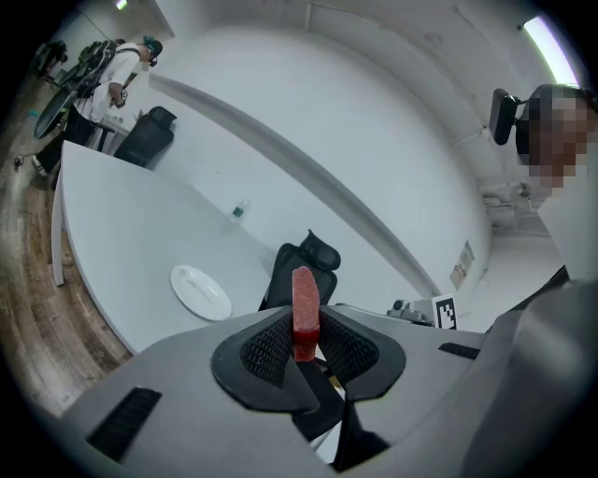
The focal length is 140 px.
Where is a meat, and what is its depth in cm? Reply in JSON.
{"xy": [304, 309], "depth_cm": 10.1}
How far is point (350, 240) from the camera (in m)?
1.104
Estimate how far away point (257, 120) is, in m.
0.831
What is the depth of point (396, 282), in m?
1.174
